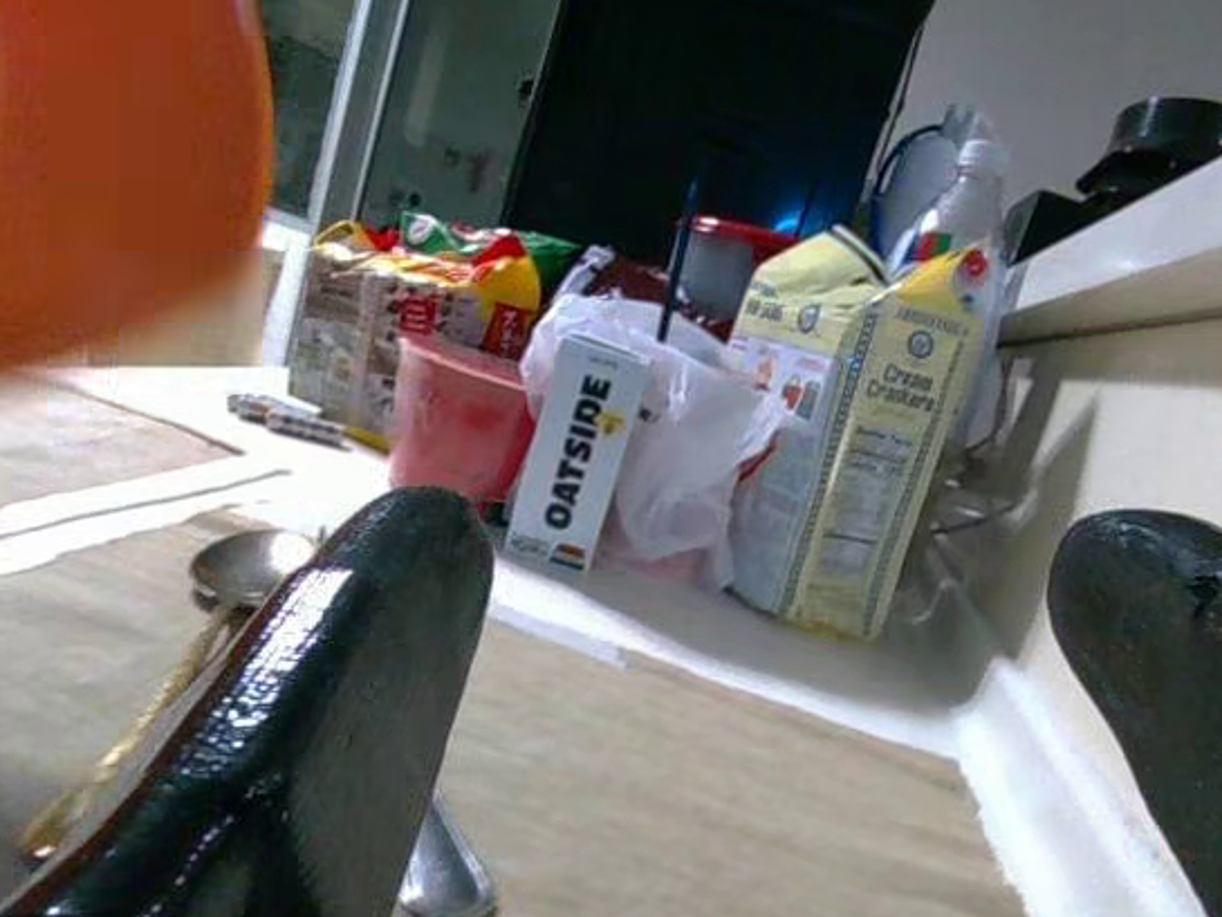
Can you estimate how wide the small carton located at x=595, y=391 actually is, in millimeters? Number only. 46
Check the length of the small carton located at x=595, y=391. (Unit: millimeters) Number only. 114
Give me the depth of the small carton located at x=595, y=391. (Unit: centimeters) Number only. 44.0
